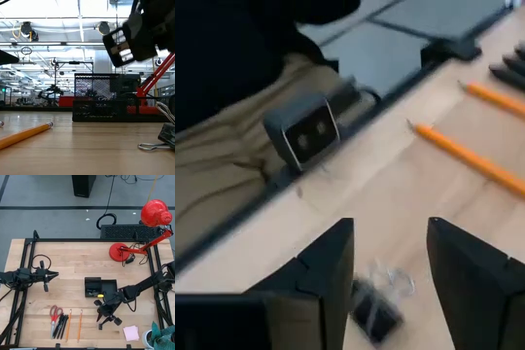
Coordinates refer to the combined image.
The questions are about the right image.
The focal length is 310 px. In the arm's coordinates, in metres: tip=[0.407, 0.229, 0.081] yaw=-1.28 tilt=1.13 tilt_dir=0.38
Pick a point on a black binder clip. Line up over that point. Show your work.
Black binder clip: pixel (375, 310)
Going straight down, the gripper lands at: (405, 313)
Offset right in the picture: about -0.016 m
Offset up in the picture: about 0.000 m
Picture right, in the arm's axes = (cos(yaw), sin(yaw)) = (cos(-1.28), sin(-1.28)) = (0.287, -0.958)
Picture up, in the arm's axes = (-sin(yaw), cos(yaw)) = (0.958, 0.287)
Move = offset right * picture right + offset up * picture up = -0.016 * (0.287, -0.958) + 0.000 * (0.958, 0.287) = (-0.005, 0.015) m
New position = tip + move = (0.407, 0.229) + (-0.005, 0.015) = (0.402, 0.244) m
Length of the move = sqrt((-0.005)^2 + 0.015^2) = 0.016 m
Lined up already (within 0.02 m)? 0.016 < 0.02, so yes
